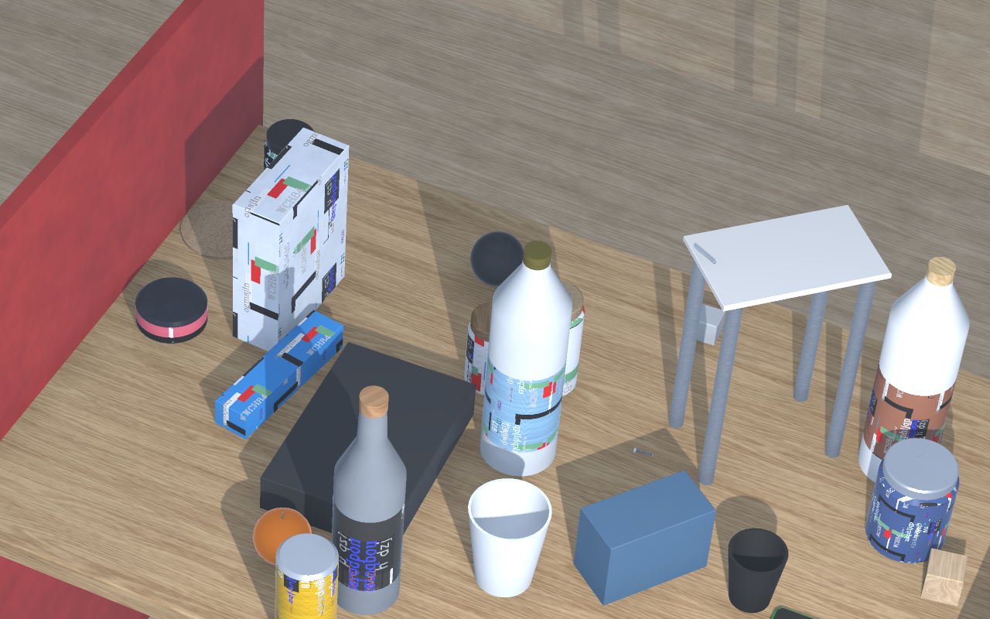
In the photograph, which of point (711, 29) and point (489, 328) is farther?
point (711, 29)

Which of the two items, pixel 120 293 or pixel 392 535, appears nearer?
pixel 392 535

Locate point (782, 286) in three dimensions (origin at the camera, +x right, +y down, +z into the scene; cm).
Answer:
(31.0, -2.5, 306.5)

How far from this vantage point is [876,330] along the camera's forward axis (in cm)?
438.5

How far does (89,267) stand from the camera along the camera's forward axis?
3.296m

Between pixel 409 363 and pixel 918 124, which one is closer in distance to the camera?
pixel 409 363

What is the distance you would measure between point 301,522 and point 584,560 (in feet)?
1.026

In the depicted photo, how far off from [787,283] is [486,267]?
0.478m

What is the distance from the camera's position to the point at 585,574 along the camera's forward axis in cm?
312.5

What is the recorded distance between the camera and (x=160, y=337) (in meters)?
3.344

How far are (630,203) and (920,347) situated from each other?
149.6 centimetres

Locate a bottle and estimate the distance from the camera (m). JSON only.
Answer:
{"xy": [526, 366], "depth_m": 3.114}

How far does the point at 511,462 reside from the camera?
10.573 ft

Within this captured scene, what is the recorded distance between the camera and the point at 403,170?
4585 millimetres

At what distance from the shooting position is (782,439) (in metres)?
3.305

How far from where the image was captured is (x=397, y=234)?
11.541ft

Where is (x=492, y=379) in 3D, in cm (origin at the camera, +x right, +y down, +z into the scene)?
(-0.3, 7.8, 315.9)

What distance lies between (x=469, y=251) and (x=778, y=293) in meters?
0.562
